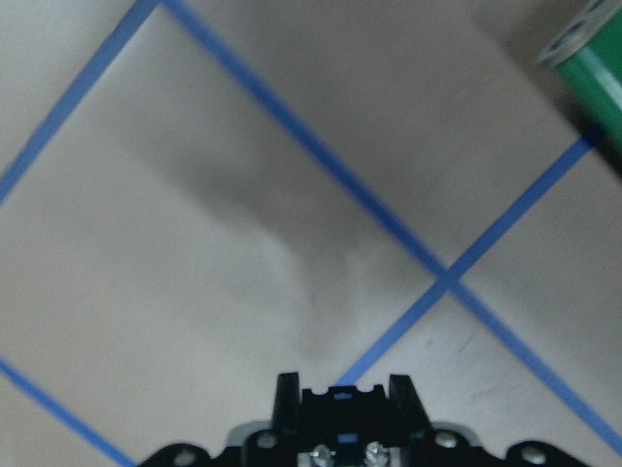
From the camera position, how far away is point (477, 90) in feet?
0.851

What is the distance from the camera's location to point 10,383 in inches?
11.52

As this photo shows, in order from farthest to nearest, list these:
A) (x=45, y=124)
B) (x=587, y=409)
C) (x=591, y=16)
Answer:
1. (x=587, y=409)
2. (x=45, y=124)
3. (x=591, y=16)

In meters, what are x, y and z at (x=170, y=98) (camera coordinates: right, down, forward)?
(-0.083, -0.077, 0.259)

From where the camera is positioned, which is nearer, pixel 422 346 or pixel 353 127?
pixel 353 127

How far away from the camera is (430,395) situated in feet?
0.978

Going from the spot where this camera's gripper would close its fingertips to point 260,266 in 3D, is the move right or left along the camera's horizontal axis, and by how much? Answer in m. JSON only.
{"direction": "left", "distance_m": 0.046}

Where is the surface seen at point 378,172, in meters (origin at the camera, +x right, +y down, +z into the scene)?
(0.038, -0.036, 0.269)

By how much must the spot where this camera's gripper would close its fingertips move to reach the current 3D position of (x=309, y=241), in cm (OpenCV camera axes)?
(-1.5, -5.3, 11.6)

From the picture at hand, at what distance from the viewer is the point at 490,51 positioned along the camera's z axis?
25.5 centimetres

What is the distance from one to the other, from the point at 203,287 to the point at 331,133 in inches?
4.85

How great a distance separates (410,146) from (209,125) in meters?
0.119

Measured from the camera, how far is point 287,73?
257 millimetres

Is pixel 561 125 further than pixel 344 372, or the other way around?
pixel 344 372

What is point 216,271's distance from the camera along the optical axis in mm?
279

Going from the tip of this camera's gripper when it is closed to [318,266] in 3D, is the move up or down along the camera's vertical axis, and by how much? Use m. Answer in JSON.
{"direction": "up", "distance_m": 0.038}

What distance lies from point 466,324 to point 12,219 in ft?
0.948

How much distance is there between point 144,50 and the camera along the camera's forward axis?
0.253 metres

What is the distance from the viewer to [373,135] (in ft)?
0.868

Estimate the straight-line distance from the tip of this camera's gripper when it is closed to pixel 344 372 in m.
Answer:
0.138

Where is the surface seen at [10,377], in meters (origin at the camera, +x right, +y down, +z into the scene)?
(-0.199, 0.094, 0.292)

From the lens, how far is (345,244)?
27.7 centimetres

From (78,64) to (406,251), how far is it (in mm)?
220

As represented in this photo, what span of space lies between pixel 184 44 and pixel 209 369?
0.652 feet

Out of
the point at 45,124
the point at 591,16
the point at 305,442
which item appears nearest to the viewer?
the point at 305,442

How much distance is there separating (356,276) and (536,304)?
4.61 inches

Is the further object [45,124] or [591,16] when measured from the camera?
[45,124]
